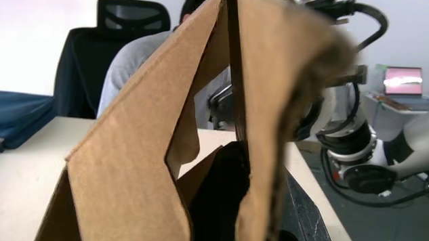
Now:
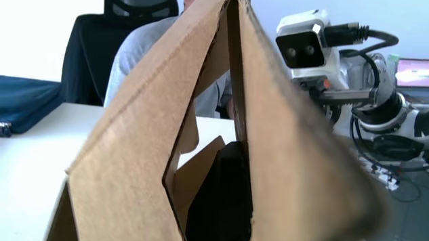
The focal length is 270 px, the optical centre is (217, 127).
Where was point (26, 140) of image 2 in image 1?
[18, 155]
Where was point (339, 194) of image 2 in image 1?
on the gripper
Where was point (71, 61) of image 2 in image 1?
[64, 75]
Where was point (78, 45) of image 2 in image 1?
[71, 59]
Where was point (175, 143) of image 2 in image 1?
on the gripper
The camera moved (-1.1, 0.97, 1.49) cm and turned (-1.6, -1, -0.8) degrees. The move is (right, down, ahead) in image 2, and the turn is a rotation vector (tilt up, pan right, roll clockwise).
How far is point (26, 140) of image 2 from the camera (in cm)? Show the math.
Same point in image 1: (18, 155)
Lens distortion: small
With the camera's turn undone = (18, 155) rotated by (1.6, 1, 0.8) degrees = (25, 144)
Shift in y = 144 - 140 = 4 px, too small to triangulate
Depth ~ 49.1 cm
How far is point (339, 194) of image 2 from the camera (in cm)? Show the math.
Same point in image 1: it moves with the camera, so can't triangulate
Depth ~ 4.9 cm
